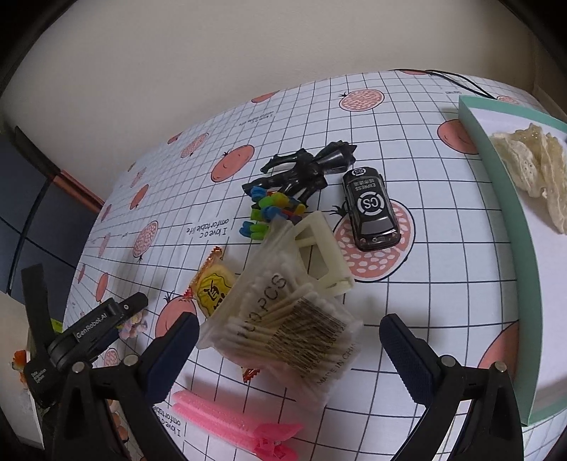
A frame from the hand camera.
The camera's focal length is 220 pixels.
How far is pixel (152, 399) from me, looking through this camera?
A) 2.1 in
B) 1.0 in
Answer: A
Need the farther of the black toy car at pixel (370, 209) and the yellow snack packet at pixel (213, 291) from the camera.
A) the black toy car
B) the yellow snack packet
Answer: B
i need the depth for the pink clip at pixel (241, 426)
A) 0.9 in
B) 1.9 in
C) 4.1 in
D) 0.4 in
Answer: C
